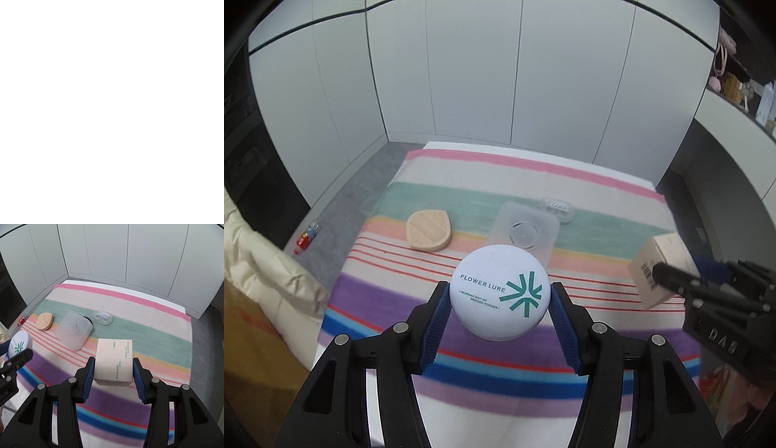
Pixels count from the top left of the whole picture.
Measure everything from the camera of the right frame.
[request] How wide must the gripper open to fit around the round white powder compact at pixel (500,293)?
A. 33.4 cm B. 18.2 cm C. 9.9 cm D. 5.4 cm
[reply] D
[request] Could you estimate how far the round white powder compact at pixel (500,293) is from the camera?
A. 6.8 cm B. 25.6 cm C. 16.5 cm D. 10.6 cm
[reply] D
